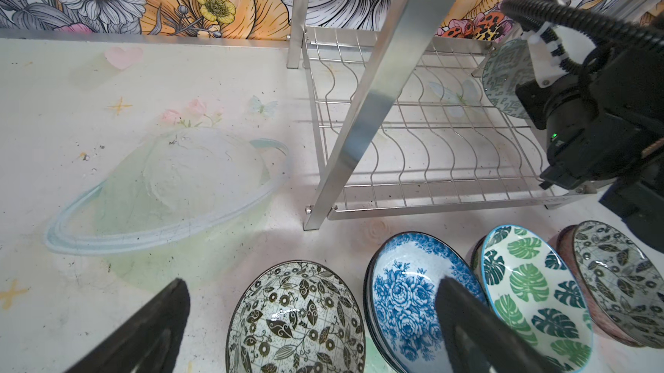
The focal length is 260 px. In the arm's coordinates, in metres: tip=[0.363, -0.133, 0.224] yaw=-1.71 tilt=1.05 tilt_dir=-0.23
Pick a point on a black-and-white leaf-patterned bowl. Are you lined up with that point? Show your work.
Black-and-white leaf-patterned bowl: pixel (297, 342)
Spot straight below the gripper: (280, 317)
Offset right in the picture: about 0.019 m
Offset up in the picture: about -0.020 m
Picture right, in the arm's axes = (cos(yaw), sin(yaw)) = (cos(-1.71), sin(-1.71)) = (-0.139, -0.990)
Picture up, in the arm's axes = (-sin(yaw), cos(yaw)) = (0.990, -0.139)
Move = offset right * picture right + offset up * picture up = 0.019 * (-0.139, -0.990) + (-0.020) * (0.990, -0.139) = (-0.022, -0.016) m
Goal = tip + move = (0.363, -0.133) + (-0.022, -0.016) = (0.341, -0.149) m
Distance to move = sqrt((-0.022)^2 + (-0.016)^2) = 0.027 m
Lined up (within 0.02 m)? 0.027 >= 0.02, so no
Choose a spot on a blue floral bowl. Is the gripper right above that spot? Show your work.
Blue floral bowl: pixel (413, 261)
Spot straight below the gripper: (280, 317)
Offset right in the picture: about 0.141 m
Offset up in the picture: about 0.047 m
Picture right, in the arm's axes = (cos(yaw), sin(yaw)) = (cos(-1.71), sin(-1.71)) = (-0.139, -0.990)
Picture up, in the arm's axes = (-sin(yaw), cos(yaw)) = (0.990, -0.139)
Move = offset right * picture right + offset up * picture up = 0.141 * (-0.139, -0.990) + 0.047 * (0.990, -0.139) = (0.027, -0.146) m
Goal = tip + move = (0.363, -0.133) + (0.027, -0.146) = (0.390, -0.279) m
Distance to move = sqrt(0.027^2 + (-0.146)^2) = 0.148 m
Lined up (within 0.02 m)? 0.148 >= 0.02, so no
